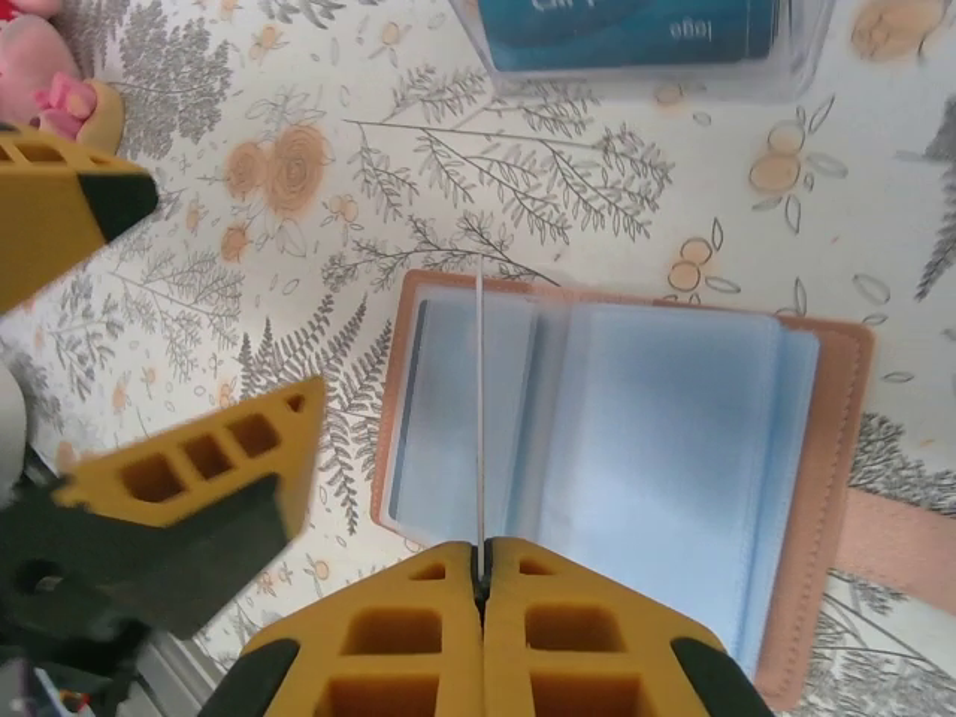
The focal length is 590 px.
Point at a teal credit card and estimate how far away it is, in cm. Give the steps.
Location: (532, 36)
Edges: (487, 35), (776, 35)
Size in the image = 776 - 487 = 289 px
Physical size ≈ 9.0 cm
Distance from the camera = focal length × physical size / size in the image = 590 × 9.0 / 289 = 18.4 cm
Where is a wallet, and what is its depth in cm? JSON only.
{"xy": [665, 439], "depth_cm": 16.9}
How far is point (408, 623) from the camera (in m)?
0.071
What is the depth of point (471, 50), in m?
0.228
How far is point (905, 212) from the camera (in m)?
0.148
